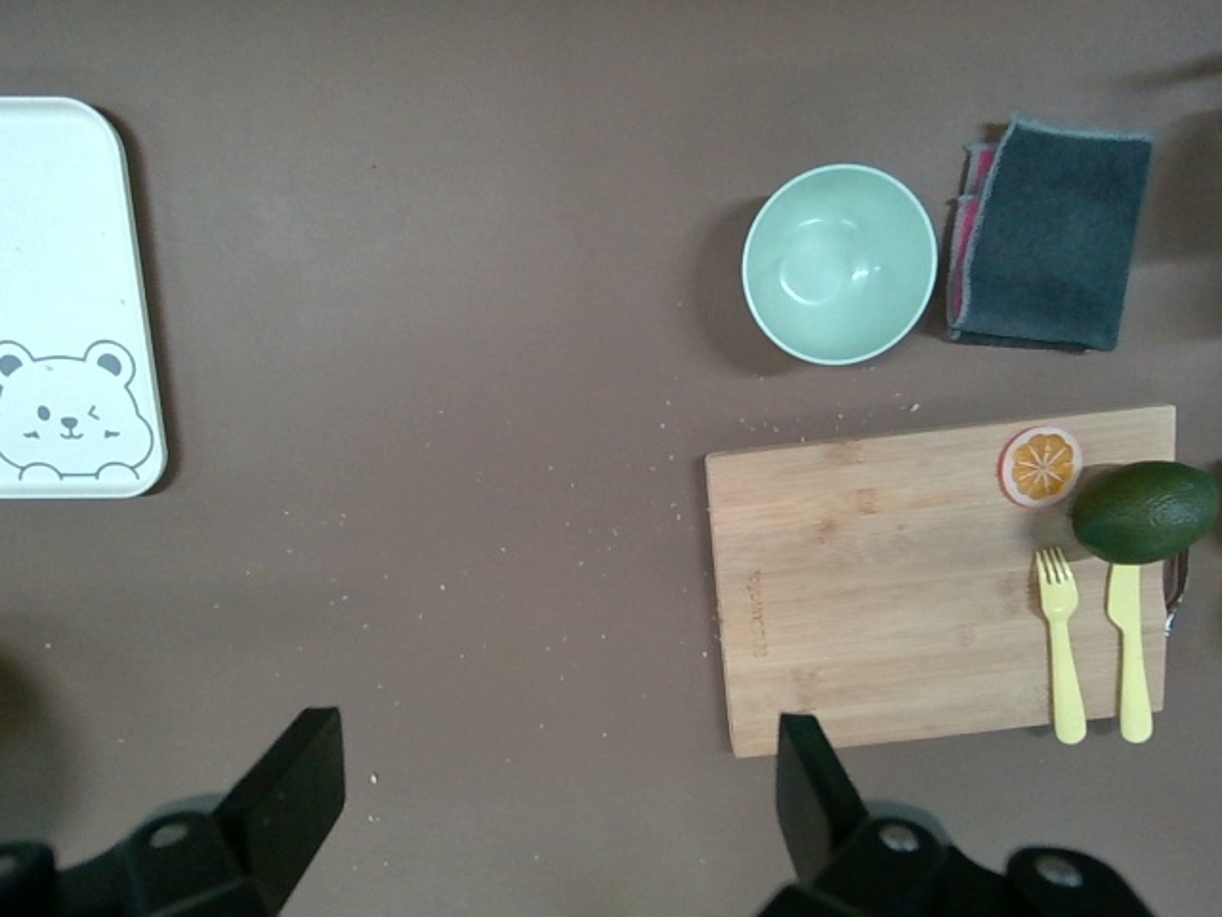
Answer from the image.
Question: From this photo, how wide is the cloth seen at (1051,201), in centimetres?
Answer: 11.7

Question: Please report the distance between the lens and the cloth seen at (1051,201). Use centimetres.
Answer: 47.8

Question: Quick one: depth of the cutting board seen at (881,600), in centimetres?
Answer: 53.6

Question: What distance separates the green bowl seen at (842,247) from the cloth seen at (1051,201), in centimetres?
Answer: 13.8

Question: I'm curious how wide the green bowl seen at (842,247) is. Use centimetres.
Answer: 11.6

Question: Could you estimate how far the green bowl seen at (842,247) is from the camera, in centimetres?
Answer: 48.5

